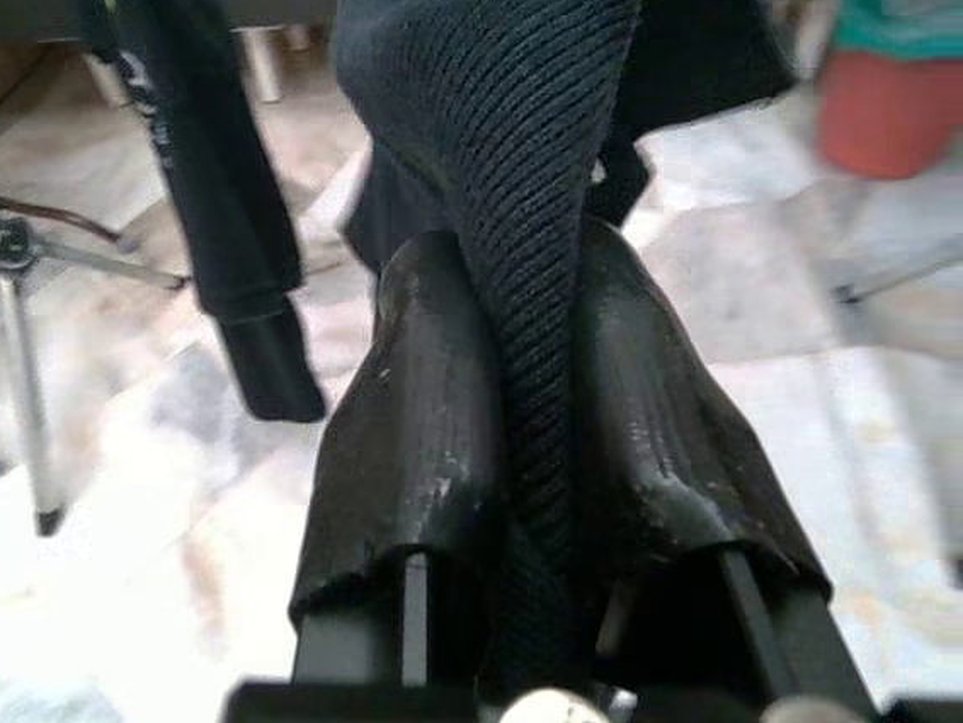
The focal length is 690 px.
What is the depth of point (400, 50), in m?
0.075
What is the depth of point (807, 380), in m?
0.919
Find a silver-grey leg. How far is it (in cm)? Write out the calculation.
Pixel: (19, 341)
Endpoints: (4, 273), (53, 533)
Size in the image = sqrt((53 - 4)^2 + (533 - 273)^2) = 265 px
Actual size ≈ 34.3 cm
Distance from the camera = focal length * actual size / size in the image = 690 * 34.3 / 265 = 89.3 cm
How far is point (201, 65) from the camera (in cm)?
48.4
